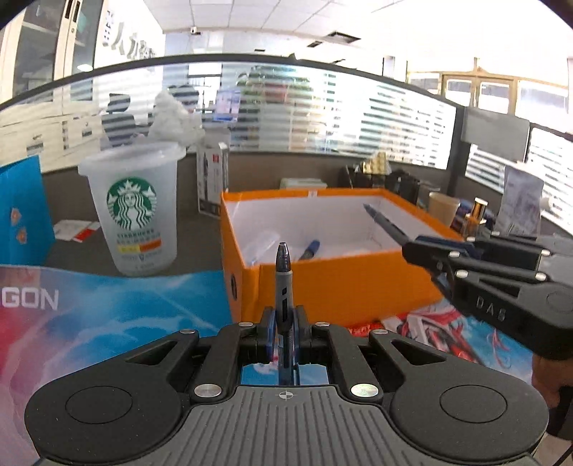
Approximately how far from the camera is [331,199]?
1.403 ft

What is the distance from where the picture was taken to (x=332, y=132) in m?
0.58

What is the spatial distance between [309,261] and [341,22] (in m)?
4.61

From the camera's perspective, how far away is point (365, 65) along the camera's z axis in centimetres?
449.7

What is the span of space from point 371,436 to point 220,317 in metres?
0.28

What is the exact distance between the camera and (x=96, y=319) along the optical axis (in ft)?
0.85

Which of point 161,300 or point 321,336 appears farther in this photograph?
point 161,300

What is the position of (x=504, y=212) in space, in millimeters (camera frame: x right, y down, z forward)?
(384, -63, 354)

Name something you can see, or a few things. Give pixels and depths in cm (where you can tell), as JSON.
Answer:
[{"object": "blue marker", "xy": [310, 249], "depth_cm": 42.6}, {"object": "grey-blue pen", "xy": [284, 286], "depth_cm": 11.8}, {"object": "colourful printed mat", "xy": [118, 308], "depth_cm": 28.2}, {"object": "orange box", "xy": [340, 286], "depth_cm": 25.1}, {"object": "blue gift bag", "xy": [20, 211]}]

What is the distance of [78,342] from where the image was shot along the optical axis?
22.4 centimetres

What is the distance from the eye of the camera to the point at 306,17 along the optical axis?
9.790ft

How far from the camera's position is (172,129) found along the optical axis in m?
0.49

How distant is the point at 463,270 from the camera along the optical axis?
0.14 meters

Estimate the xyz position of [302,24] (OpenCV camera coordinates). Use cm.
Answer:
(25.5, -371.2, 331.0)

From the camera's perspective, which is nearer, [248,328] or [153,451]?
[153,451]

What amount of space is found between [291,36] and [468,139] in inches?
195.08

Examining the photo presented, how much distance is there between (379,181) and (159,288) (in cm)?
47.2

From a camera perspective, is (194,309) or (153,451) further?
(194,309)
